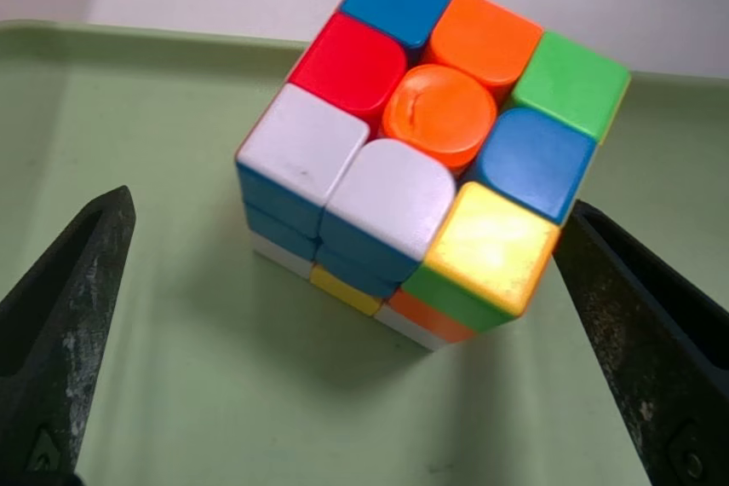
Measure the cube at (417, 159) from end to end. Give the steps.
Physical size ≈ 7.4 cm
Edges: (345, 301), (497, 5)
Size in pixels = √((497 - 345)² + (301 - 5)²) = 333 px
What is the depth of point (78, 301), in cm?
8.9
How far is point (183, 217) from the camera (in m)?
0.15
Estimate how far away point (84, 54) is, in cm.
16.6
